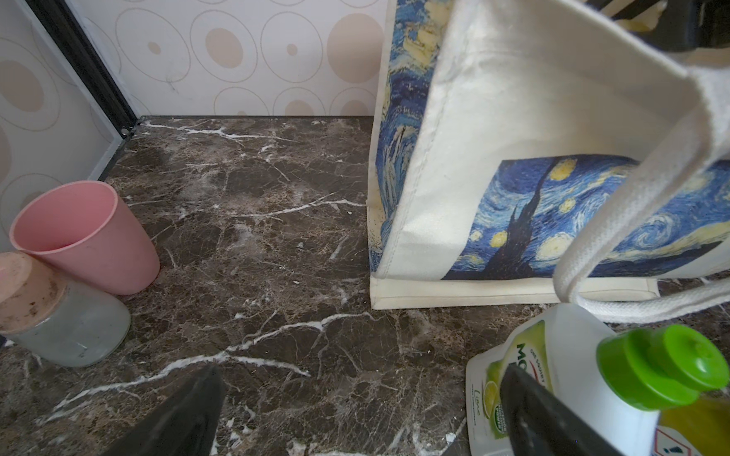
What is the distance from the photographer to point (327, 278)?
33.8 centimetres

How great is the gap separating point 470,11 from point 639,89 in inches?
2.89

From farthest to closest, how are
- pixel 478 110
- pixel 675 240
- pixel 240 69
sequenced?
pixel 240 69 > pixel 675 240 > pixel 478 110

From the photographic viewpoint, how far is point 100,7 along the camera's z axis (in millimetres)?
400

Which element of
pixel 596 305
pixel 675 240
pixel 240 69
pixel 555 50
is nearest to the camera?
pixel 555 50

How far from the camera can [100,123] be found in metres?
0.484

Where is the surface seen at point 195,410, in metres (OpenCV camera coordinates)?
(-0.048, 0.049, 0.079)

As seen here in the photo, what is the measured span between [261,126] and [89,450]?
1.441 ft

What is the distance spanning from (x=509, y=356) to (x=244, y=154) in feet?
1.447

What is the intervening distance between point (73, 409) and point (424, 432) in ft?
1.044

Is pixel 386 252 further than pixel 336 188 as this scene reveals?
No

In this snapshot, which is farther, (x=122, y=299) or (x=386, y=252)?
(x=122, y=299)

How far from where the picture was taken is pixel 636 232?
0.751 ft

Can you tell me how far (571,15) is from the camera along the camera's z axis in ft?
0.285

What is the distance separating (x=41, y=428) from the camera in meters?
0.240

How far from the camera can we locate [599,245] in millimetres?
144

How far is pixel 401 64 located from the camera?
202mm

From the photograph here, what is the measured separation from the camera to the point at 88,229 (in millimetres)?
283

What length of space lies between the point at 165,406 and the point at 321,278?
0.866ft

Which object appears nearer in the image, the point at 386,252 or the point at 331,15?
the point at 386,252

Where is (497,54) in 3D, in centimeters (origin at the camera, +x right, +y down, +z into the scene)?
(5.1, -6.2, 10.6)

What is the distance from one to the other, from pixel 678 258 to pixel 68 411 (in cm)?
56.5

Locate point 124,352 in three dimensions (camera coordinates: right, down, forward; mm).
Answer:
(-243, 117, 278)
